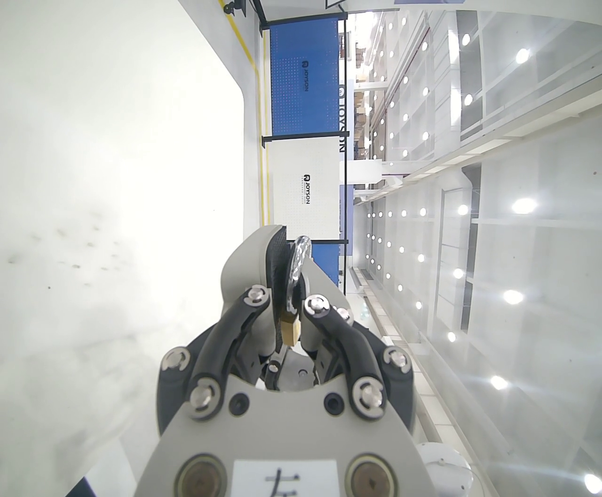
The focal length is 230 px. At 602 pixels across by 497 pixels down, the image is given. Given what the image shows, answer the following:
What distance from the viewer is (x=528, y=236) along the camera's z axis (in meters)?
4.642

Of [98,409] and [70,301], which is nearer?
[70,301]

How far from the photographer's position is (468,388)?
5.782 m

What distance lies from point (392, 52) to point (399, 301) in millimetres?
8828

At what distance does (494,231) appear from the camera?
17.877 ft

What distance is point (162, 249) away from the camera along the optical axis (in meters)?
0.326

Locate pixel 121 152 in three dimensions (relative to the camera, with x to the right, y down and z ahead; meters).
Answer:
(-0.195, -0.109, 0.245)

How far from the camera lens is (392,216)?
9.268 m

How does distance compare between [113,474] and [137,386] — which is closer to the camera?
[137,386]

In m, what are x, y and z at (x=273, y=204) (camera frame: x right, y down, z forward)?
(-0.277, -0.629, 3.275)

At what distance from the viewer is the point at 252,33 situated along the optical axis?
2.574m

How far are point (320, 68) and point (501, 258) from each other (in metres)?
5.907

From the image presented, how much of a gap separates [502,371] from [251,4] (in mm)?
8443

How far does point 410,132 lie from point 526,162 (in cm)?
363.5

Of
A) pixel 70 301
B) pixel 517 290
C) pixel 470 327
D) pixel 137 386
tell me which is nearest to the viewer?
pixel 70 301

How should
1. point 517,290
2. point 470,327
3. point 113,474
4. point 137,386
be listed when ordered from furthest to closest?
point 470,327 > point 517,290 > point 113,474 > point 137,386

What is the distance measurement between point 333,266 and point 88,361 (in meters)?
3.174

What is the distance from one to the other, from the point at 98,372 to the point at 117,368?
0.027 m

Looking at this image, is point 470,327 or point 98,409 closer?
point 98,409

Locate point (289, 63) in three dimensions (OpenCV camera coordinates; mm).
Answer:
(-37, -2453, 2895)

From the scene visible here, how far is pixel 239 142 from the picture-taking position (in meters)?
0.595

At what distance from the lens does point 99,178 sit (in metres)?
0.222

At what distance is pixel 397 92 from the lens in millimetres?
7793
